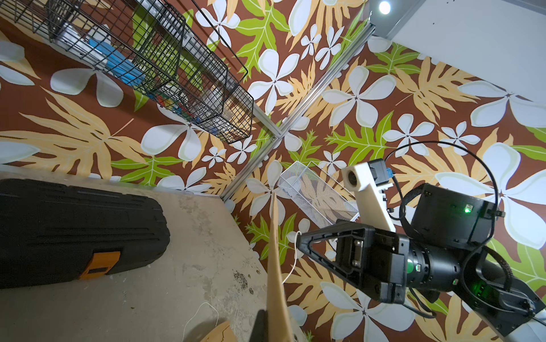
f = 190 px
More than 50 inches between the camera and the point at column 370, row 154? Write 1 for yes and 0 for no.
0

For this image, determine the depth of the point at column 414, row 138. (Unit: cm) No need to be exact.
62 centimeters

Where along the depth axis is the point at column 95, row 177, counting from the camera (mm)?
468 millimeters

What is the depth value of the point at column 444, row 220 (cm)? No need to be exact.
24 centimeters

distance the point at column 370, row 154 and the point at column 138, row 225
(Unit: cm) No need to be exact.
69 centimeters

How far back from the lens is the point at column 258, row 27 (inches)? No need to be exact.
19 inches

